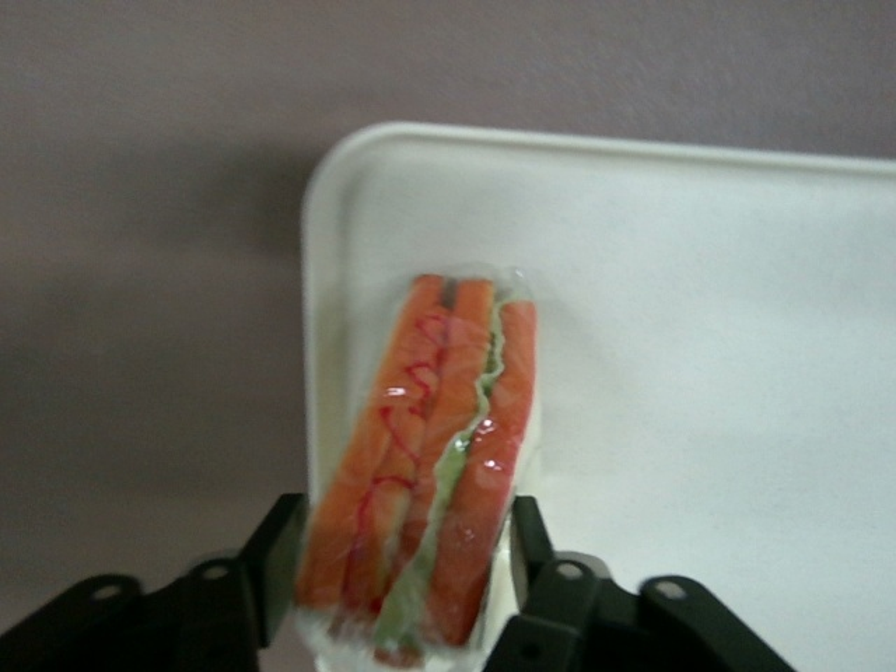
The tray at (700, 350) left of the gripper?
no

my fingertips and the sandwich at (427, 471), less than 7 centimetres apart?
yes

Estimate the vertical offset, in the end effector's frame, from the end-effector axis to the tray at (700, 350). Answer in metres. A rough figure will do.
up: 0.04 metres

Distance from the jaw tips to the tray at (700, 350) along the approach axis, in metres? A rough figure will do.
0.04 metres

